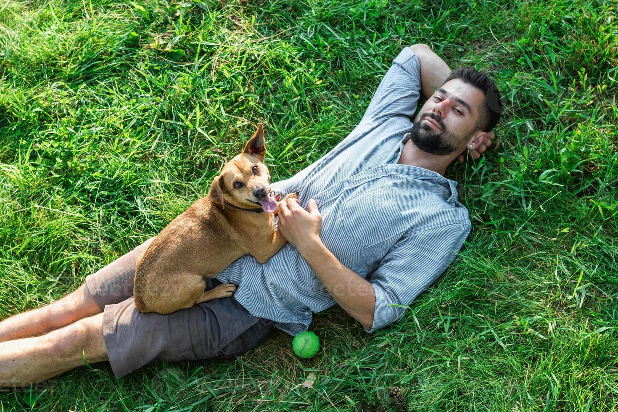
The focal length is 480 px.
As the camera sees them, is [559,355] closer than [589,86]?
Yes

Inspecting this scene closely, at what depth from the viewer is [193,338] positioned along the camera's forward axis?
11.8 feet

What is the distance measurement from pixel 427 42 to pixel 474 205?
71.8 inches

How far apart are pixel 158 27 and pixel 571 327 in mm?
4901

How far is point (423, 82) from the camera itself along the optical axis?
174 inches

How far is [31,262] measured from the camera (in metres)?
4.42

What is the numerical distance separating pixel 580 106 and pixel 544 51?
645mm

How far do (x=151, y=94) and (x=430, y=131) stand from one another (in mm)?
2913

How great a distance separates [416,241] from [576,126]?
1.90 metres

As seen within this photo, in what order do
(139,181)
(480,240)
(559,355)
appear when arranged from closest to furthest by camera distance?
(559,355), (480,240), (139,181)

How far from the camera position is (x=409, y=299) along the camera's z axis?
3580 millimetres

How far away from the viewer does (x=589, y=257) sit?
367 centimetres

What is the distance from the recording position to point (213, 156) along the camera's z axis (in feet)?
15.6

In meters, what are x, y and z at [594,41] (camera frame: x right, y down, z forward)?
(2.53, -1.46, 4.23)

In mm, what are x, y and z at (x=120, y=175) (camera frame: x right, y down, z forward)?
(-1832, -300, 4637)

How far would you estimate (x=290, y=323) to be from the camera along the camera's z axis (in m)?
3.74

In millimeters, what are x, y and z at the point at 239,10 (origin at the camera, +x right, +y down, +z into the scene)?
(-764, -2158, 5273)

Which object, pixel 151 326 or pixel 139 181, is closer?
pixel 151 326

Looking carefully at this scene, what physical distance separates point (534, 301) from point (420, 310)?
0.85 metres

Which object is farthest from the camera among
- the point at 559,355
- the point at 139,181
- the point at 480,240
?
the point at 139,181

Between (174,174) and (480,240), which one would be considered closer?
(480,240)

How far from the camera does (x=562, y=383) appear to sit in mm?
3219

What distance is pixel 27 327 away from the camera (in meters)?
3.84
